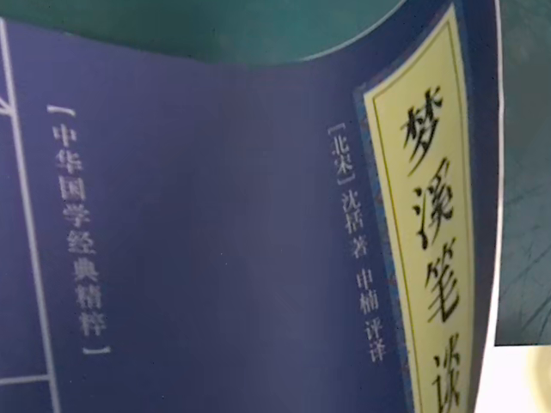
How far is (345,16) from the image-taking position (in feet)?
0.638

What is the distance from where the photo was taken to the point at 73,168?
0.443 ft

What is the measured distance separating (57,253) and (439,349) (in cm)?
7.7

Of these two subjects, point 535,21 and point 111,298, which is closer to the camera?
point 111,298

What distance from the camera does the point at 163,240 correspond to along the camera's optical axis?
0.457 feet

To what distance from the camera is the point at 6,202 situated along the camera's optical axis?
12.7cm

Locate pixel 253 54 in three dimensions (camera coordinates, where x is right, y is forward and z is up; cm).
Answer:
(-0.4, 17.0, 3.6)

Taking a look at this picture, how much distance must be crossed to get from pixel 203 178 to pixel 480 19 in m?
0.071

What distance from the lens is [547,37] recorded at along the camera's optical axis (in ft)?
0.891

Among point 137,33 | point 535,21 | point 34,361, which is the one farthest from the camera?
point 535,21

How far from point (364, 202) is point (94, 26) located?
2.68 inches

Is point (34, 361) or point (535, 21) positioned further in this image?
point (535, 21)

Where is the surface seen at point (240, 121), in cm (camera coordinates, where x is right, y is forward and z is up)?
(-0.7, 15.6, 1.8)

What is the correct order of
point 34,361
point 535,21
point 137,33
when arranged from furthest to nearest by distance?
point 535,21 > point 137,33 > point 34,361

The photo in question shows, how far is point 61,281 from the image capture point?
0.415ft

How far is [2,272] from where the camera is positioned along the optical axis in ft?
0.402

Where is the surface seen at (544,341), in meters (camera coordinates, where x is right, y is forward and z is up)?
(0.105, 0.206, -0.048)

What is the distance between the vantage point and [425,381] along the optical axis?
0.111 m

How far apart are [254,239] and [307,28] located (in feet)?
0.225

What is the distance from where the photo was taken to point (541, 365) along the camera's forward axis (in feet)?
0.542

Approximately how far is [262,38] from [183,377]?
90 mm

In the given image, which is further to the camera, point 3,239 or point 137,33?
point 137,33

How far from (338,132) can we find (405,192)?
0.098 ft
